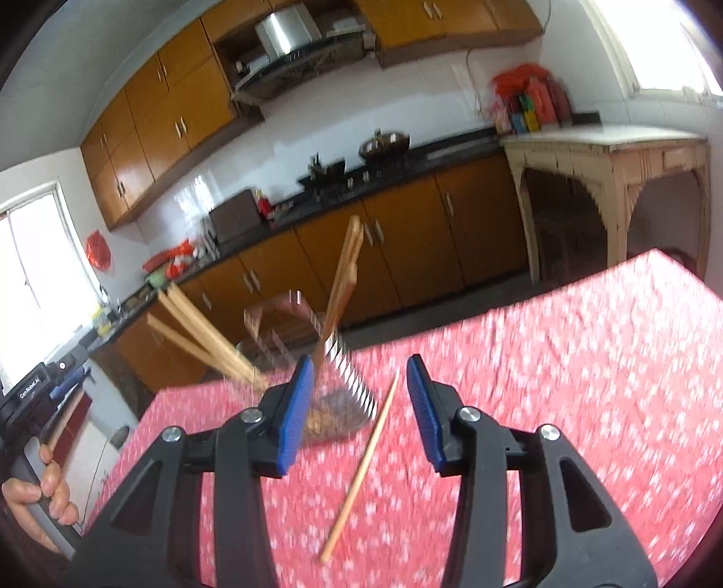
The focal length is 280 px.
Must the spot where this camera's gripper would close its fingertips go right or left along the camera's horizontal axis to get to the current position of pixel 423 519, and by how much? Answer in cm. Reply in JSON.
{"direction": "right", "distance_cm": 5.6}

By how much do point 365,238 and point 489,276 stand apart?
0.726 meters

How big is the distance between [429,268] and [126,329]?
183.4 centimetres

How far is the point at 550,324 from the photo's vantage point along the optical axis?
32.0 centimetres

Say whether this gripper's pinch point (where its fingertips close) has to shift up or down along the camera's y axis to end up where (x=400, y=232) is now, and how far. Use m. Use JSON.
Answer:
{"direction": "up", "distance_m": 0.349}

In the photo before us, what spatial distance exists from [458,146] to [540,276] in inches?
38.39

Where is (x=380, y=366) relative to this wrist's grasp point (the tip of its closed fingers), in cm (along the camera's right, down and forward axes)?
(2.8, 6.7, 26.7)

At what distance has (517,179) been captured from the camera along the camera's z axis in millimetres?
1087

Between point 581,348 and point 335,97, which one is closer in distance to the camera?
point 581,348

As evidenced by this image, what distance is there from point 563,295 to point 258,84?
1.685 m

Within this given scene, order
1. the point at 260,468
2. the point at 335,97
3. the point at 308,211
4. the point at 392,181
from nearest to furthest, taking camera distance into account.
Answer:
the point at 260,468, the point at 392,181, the point at 308,211, the point at 335,97

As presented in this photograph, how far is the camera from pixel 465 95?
4.628 ft

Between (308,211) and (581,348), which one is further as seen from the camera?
(308,211)

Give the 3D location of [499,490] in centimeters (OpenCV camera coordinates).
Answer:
(3.3, 4.6, 4.7)

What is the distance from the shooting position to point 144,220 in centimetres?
195.2

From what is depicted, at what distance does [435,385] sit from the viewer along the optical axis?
9.3cm

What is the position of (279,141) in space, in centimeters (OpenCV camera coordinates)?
(-55.4, -105.5, 164.9)

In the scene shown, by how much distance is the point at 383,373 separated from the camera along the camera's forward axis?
0.382 m

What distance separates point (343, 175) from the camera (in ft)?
4.853

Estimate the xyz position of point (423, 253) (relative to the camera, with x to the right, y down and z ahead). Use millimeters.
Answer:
(324, -217, 1400)

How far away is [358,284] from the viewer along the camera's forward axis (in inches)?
59.39

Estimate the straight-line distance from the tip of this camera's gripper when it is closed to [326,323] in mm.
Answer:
141

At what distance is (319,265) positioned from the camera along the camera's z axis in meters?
1.459

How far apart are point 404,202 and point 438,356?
1061 mm

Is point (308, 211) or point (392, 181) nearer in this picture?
point (392, 181)

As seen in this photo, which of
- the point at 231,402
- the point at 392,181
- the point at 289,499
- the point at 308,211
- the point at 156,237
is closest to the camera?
the point at 289,499

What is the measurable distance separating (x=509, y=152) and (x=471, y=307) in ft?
2.683
